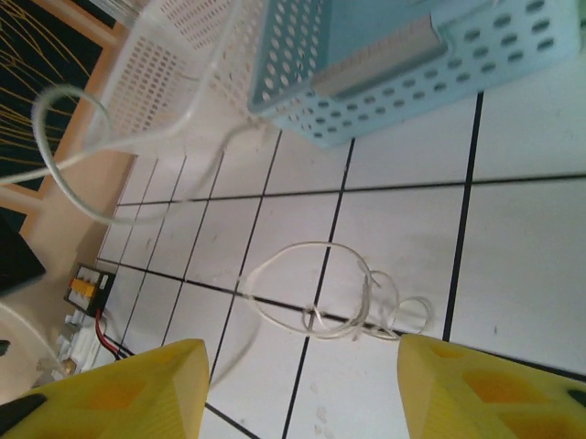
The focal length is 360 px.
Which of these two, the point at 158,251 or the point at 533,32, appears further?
the point at 158,251

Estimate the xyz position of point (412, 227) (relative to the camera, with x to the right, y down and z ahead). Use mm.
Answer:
(81, 3, 243)

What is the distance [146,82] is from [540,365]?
24.62 inches

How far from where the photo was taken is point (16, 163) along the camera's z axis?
0.61m

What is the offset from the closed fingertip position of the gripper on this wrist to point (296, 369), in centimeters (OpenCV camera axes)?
(0.0, 7.4, 17.3)

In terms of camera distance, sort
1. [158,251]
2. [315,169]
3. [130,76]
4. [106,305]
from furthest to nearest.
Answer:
[130,76]
[106,305]
[158,251]
[315,169]

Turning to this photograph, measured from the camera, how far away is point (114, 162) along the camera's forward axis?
719 millimetres

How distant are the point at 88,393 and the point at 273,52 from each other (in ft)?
0.98

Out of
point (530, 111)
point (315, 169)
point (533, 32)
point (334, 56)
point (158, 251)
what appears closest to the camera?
point (533, 32)

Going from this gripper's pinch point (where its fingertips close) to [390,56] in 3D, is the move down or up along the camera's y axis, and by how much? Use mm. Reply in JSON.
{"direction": "up", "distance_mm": 128}

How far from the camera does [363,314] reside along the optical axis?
0.24 meters

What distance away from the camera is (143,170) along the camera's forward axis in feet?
2.04

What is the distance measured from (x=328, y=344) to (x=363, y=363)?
32mm

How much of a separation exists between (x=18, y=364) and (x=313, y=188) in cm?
63.4

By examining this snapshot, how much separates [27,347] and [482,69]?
30.33 inches

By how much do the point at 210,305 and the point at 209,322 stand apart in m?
0.02

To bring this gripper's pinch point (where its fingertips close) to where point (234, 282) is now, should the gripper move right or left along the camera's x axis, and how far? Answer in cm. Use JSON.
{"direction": "left", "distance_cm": 5.8}

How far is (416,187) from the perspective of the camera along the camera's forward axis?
0.25m

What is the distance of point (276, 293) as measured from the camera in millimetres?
307

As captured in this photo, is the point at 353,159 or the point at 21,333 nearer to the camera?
the point at 353,159

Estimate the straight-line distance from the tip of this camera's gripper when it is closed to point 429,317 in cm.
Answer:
14.7

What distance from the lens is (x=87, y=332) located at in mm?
502

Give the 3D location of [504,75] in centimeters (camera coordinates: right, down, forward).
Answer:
(13.3, -9.3, 22.5)

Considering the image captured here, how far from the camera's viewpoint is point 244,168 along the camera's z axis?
409 mm

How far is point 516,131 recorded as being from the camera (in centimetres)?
21.7

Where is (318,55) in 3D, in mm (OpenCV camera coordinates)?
(25, -166, 355)
